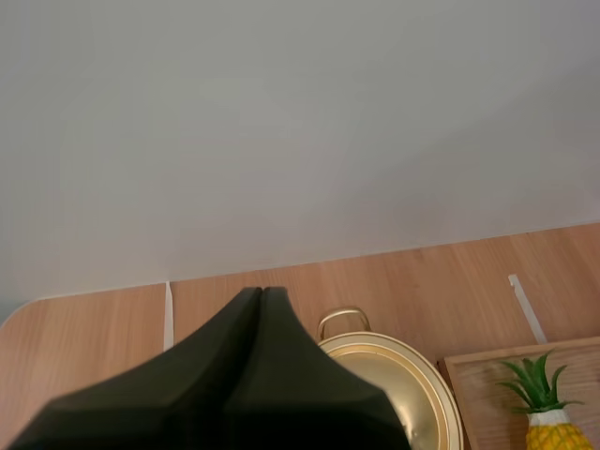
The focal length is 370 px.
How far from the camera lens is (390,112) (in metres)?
0.28

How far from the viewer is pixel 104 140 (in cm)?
26.4

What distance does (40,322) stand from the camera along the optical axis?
0.47 m

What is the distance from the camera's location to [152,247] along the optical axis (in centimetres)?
40.9

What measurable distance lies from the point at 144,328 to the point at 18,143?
0.909 feet

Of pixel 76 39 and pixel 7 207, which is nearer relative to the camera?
pixel 76 39

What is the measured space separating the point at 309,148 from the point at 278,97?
2.44 inches

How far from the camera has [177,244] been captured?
1.356 ft

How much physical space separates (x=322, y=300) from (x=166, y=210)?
0.740 ft

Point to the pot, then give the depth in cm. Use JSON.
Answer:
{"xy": [394, 375], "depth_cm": 35.3}

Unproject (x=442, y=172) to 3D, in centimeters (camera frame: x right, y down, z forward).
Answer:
(13.5, -5.2, 36.4)

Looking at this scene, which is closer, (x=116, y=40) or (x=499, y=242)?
(x=116, y=40)

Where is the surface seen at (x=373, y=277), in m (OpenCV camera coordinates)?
(0.089, 0.072, 0.488)

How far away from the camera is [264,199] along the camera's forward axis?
0.36 meters

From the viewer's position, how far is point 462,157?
13.70 inches

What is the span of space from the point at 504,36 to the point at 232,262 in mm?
369

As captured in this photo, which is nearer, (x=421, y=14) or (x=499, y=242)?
(x=421, y=14)

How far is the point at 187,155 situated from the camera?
0.29 meters
